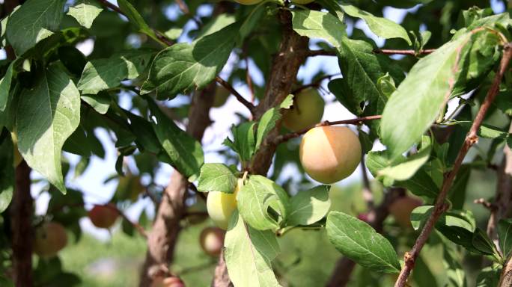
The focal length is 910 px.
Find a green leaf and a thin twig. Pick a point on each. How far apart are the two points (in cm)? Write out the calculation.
Green leaf: at (47, 122), depth ≈ 56.0 cm
Thin twig: at (376, 51), depth ≈ 60.6 cm
Gap in the image plane ≈ 21.4 cm
Depth gap = 60.6 - 56.0 = 4.6 cm
Total distance = √(gap in the image plane² + depth gap²) = √(21.4² + 4.6²) = 21.9 cm
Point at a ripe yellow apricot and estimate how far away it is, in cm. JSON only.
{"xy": [329, 153], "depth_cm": 58.8}
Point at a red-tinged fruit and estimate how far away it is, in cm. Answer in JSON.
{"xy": [49, 239], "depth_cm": 82.9}
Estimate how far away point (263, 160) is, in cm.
63.3
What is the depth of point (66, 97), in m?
0.572
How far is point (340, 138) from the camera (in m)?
0.590
